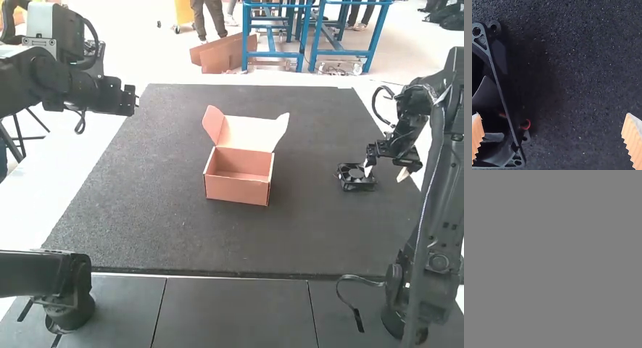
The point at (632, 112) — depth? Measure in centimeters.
About 14.1 cm.
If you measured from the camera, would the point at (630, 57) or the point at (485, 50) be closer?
The point at (485, 50).
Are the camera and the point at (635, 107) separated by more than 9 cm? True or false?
True.
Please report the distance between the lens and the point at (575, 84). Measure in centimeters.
About 13.3 cm.
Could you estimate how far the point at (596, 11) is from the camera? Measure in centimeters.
About 11.5 cm.
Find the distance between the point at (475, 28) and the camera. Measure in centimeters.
About 8.5 cm.
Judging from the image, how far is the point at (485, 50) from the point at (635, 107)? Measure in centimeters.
About 11.4 cm.
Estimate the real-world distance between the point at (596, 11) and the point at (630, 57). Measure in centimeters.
About 3.9 cm.
